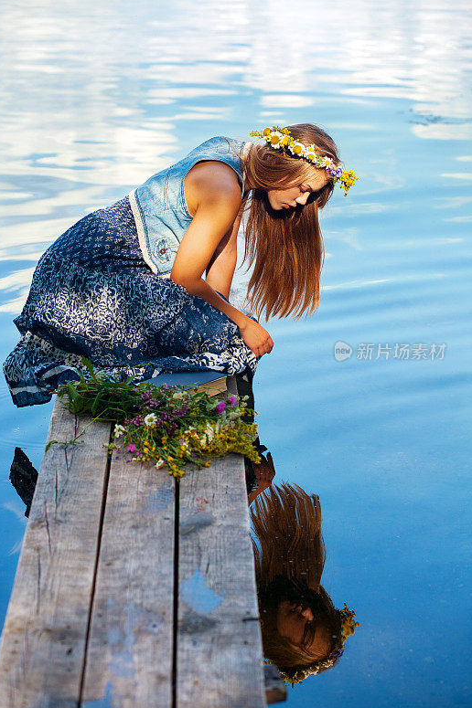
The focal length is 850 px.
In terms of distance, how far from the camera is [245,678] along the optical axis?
203 cm

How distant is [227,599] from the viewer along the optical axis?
90.5 inches

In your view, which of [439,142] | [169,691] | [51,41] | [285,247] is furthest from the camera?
[51,41]

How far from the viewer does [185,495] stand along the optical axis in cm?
280

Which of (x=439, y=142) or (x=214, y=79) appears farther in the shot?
(x=214, y=79)

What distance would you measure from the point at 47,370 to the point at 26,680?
205cm

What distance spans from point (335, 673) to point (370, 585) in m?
0.48

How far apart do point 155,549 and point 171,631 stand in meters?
0.36

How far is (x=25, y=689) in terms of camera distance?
6.57ft

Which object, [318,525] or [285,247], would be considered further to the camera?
[285,247]

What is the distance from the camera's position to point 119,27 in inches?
690

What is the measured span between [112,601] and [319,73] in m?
12.1

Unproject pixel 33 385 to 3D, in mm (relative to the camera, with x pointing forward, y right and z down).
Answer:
(3997, -958, 151)

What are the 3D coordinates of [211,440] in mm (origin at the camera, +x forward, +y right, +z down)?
(3052, -87, 314)

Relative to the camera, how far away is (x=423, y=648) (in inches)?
112

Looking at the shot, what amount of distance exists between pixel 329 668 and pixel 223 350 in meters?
1.65

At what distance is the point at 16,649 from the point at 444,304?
4213 millimetres

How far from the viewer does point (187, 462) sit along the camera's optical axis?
3.01 metres

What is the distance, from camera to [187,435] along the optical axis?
3.06m

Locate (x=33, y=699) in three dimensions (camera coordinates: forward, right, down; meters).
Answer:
(1.98, -0.47, 0.81)

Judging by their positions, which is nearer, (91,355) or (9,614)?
(9,614)

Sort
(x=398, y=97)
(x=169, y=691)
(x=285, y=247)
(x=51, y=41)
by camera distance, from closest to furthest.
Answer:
(x=169, y=691) → (x=285, y=247) → (x=398, y=97) → (x=51, y=41)

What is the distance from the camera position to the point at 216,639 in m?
2.15
